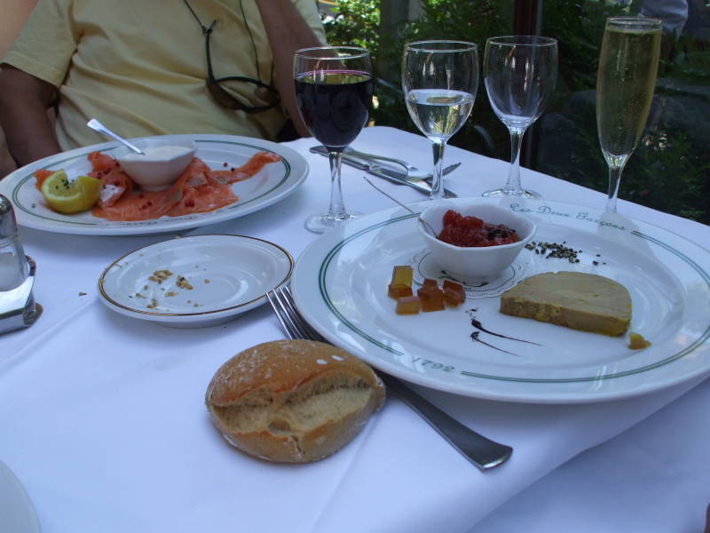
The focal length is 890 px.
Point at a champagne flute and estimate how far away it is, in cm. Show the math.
Location: (625, 90)
Opposite edges: (609, 210), (635, 17)
Span in the image = √((635 - 609)² + (210 - 17)²) = 195 px
Physical span ≈ 15.9 cm
Depth = focal length · physical span / span in the image = 890 · 15.9 / 195 = 72.6 cm
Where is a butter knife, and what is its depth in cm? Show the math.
Location: (386, 172)
Opposite edges: (310, 149), (457, 195)
Span in the image = √((457 - 310)² + (195 - 149)²) = 154 px
Physical span ≈ 15.8 cm
Depth = focal length · physical span / span in the image = 890 · 15.8 / 154 = 91.3 cm
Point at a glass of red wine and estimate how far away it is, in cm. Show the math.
Location: (333, 110)
Opposite edges: (331, 227), (333, 46)
Span in the image = √((333 - 331)² + (227 - 46)²) = 181 px
Physical span ≈ 15.4 cm
Depth = focal length · physical span / span in the image = 890 · 15.4 / 181 = 75.7 cm
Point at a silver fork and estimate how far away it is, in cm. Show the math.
Location: (421, 405)
Opposite edges: (266, 295), (500, 464)
Span in the image = √((500 - 266)² + (464 - 295)²) = 289 px
Physical span ≈ 17.4 cm
Depth = focal length · physical span / span in the image = 890 · 17.4 / 289 = 53.6 cm
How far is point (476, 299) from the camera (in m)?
0.639
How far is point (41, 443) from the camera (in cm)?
54.5
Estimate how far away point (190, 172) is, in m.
0.853
